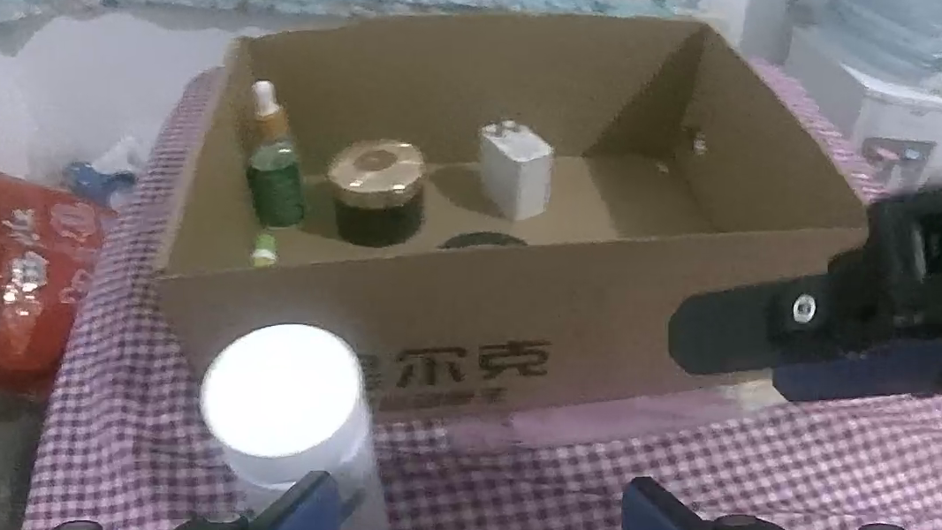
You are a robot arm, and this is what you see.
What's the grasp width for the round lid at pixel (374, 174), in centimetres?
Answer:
Best guess: 5.4 centimetres.
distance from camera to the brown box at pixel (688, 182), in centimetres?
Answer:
The brown box at pixel (688, 182) sits about 43.5 centimetres away.
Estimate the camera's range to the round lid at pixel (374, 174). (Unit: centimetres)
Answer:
Depth: 36.0 centimetres.
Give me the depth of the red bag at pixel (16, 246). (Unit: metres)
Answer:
Maybe 0.651 metres.
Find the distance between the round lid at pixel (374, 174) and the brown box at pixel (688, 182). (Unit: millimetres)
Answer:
Straight line: 218 millimetres.
